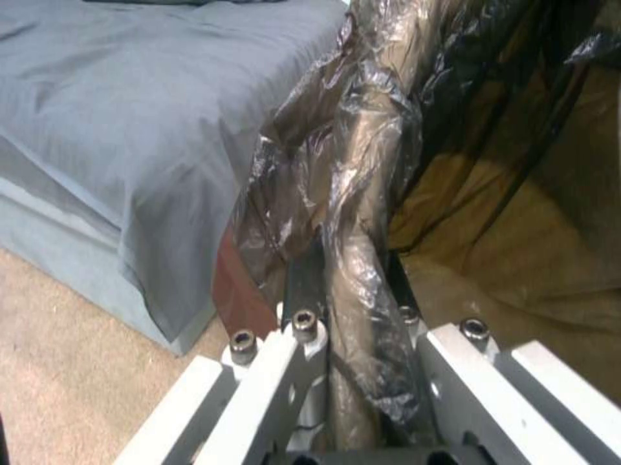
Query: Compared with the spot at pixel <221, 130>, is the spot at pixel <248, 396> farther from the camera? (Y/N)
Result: N
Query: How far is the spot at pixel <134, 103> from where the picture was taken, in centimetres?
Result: 39.8
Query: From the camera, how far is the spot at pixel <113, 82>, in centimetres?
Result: 43.9
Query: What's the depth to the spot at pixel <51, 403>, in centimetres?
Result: 48.1
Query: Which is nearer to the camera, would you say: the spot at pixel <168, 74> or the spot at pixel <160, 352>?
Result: spot at pixel <168, 74>
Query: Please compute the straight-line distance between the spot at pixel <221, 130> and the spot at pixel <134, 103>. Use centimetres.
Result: 11.2
